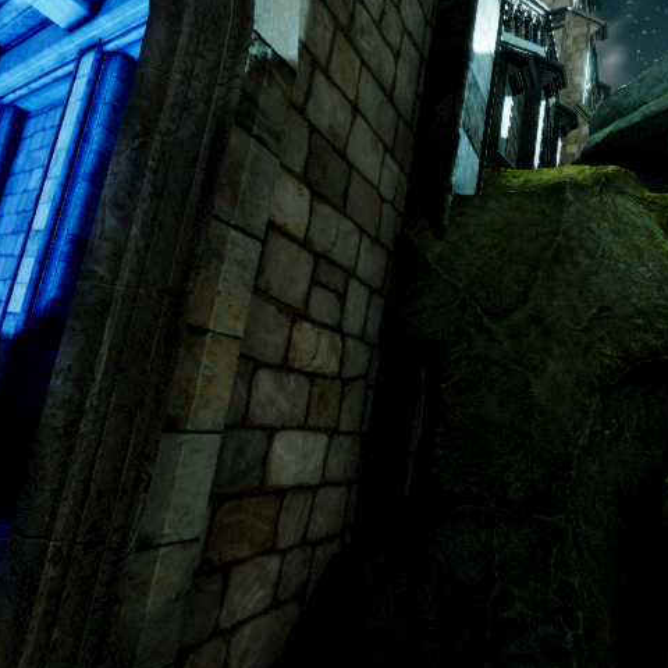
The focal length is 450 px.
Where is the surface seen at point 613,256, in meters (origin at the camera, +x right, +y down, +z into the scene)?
(1.83, -0.51, 2.85)

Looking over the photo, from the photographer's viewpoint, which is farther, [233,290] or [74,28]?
[74,28]

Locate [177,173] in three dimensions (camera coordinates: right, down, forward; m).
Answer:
(-0.64, -0.66, 1.84)

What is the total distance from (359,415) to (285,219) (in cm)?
146

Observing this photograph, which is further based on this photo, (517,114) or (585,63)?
(585,63)

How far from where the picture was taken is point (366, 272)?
3.04 m

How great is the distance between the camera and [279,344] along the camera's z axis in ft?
7.72

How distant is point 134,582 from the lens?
168 centimetres

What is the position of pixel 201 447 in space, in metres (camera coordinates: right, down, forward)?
(-0.55, 0.47, 1.89)

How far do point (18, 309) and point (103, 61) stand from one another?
3.15 m

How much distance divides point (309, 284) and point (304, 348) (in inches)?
14.4

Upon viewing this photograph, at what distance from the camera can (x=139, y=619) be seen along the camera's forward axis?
171 centimetres

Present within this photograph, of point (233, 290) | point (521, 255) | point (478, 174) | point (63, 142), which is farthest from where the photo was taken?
point (63, 142)

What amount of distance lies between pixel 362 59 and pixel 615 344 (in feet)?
7.69

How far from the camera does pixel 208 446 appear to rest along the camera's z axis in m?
1.92

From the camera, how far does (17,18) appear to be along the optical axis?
6.38m

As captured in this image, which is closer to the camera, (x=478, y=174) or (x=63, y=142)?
(x=478, y=174)

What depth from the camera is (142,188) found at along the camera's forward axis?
1794 millimetres

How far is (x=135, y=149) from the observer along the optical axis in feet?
5.96

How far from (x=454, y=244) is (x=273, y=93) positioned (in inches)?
64.0

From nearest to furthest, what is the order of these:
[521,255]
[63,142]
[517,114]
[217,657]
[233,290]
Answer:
[233,290] → [217,657] → [521,255] → [63,142] → [517,114]

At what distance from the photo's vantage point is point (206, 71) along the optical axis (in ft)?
6.26

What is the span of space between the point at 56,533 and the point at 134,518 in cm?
27
